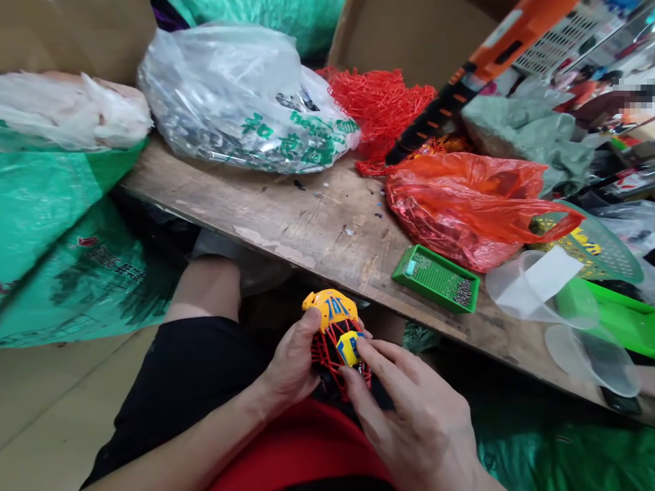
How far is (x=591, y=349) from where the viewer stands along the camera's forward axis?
0.403 metres

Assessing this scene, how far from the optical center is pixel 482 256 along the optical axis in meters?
0.373

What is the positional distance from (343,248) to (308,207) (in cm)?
10.9

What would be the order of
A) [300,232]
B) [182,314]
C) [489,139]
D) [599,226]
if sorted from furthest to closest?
[599,226], [489,139], [182,314], [300,232]

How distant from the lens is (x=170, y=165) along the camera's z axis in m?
0.320

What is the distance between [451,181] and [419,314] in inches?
12.02

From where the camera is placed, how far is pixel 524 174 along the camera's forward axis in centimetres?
36.2

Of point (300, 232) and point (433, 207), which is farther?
point (433, 207)

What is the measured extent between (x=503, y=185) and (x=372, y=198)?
32.1 cm

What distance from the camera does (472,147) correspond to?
0.594 m

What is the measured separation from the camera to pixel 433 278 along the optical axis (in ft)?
1.150

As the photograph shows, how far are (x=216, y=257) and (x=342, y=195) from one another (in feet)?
1.033

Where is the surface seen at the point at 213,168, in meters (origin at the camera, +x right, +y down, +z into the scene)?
(-0.178, -0.160, 0.347)

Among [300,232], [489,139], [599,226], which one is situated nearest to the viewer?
[300,232]

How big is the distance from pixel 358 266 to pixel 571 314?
0.476 metres

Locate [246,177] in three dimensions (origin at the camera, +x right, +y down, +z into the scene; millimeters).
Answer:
(-131, -146, 357)

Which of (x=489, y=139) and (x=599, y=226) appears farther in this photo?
(x=599, y=226)

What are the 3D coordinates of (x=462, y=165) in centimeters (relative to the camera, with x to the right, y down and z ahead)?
(24.0, -18.9, 37.5)

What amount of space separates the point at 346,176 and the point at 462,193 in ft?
0.714

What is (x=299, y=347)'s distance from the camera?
221mm

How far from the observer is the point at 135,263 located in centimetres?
49.3

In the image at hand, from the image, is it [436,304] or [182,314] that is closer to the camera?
[436,304]

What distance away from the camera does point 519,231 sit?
369mm
